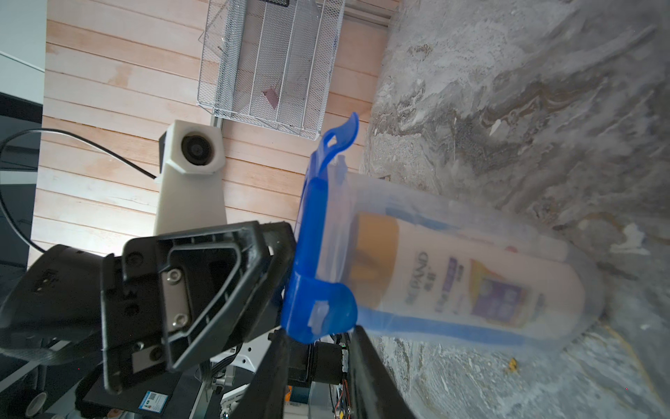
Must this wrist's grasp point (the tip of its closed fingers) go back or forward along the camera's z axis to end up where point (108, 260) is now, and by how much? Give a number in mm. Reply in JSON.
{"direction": "forward", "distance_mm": 28}

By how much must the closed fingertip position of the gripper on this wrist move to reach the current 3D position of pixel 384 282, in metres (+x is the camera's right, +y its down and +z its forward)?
(0.026, -0.021, 0.004)

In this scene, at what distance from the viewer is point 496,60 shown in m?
0.204

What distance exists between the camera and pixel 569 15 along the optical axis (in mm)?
147

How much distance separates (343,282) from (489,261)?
6.9cm

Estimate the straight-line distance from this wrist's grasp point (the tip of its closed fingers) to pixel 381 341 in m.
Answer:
0.286

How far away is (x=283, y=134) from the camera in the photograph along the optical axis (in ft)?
2.291

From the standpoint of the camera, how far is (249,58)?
0.633 m

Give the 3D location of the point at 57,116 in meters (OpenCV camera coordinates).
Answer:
(-0.763, -0.244, 0.675)

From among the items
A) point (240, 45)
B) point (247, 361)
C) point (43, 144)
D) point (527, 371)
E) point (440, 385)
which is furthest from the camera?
point (43, 144)

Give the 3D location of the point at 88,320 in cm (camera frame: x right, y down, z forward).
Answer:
(-15.2, 7.0, 15.3)

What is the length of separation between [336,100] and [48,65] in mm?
818

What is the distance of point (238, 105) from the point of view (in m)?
0.649

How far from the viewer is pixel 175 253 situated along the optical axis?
4.76 inches

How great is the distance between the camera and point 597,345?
0.357 feet

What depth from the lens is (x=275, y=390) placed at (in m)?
0.067

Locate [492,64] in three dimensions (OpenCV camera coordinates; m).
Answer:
(0.153, -0.119, 0.208)

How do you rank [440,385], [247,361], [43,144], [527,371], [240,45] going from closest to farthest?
[527,371]
[440,385]
[247,361]
[240,45]
[43,144]

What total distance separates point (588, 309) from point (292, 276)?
0.140 m

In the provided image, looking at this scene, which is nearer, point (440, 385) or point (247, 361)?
point (440, 385)

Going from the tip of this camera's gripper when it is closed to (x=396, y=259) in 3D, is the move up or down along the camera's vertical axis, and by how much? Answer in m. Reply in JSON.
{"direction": "up", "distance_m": 0.030}

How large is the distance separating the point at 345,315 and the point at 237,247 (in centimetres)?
5.1

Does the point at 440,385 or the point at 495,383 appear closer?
the point at 495,383

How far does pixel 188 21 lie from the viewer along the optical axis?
0.648 metres

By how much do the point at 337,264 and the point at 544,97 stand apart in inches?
7.02

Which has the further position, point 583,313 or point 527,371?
point 527,371

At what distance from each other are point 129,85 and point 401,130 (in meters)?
0.761
